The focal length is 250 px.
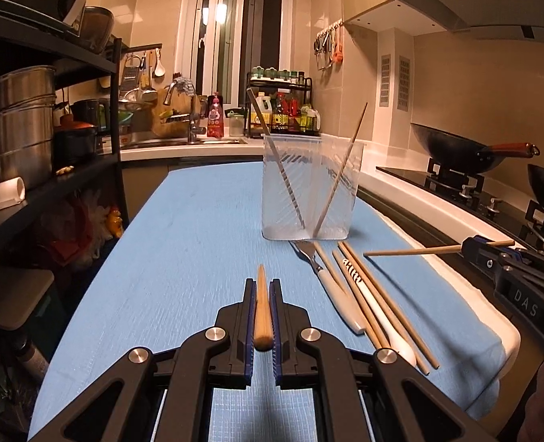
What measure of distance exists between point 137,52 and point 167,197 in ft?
4.321

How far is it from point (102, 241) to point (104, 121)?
1.806ft

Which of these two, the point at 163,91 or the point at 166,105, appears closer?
the point at 166,105

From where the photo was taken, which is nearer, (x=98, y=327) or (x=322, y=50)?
(x=98, y=327)

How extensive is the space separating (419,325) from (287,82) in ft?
4.819

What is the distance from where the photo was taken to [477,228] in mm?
323

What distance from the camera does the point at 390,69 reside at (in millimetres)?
987

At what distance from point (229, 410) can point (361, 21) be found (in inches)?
56.94

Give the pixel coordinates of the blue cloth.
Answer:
(191,252)

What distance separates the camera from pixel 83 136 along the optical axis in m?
0.612

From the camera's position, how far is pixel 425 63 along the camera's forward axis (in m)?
0.879

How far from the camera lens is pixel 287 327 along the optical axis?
8.4 centimetres

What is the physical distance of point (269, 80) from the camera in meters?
1.293

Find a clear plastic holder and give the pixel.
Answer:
(312, 188)

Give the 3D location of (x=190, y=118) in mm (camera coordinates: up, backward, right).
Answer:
(582, -1264, -456)

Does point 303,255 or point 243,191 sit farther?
point 243,191

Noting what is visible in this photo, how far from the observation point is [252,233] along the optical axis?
392 millimetres

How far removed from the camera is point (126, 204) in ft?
3.166

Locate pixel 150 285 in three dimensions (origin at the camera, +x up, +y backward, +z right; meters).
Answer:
(-0.074, -0.252, -0.138)
